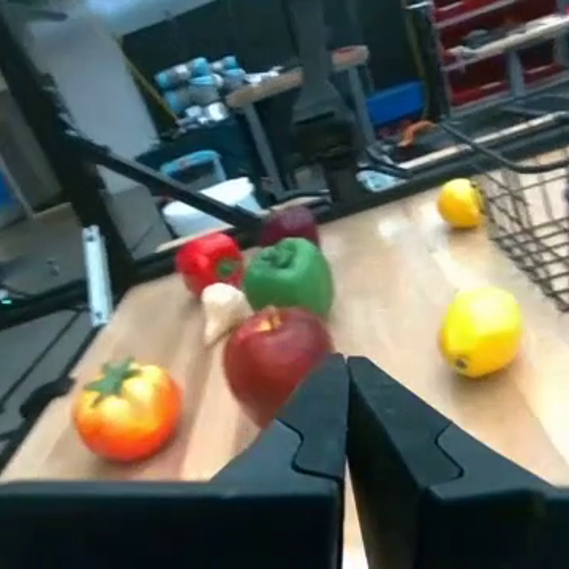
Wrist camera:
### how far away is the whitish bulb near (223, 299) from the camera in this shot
About 52.3 centimeters

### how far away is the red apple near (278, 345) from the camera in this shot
About 31.7 centimeters

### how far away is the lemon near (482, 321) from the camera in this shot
About 32.4 centimeters

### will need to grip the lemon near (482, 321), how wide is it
About 5.0 centimeters

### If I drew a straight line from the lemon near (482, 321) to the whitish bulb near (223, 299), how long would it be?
About 27.8 centimeters

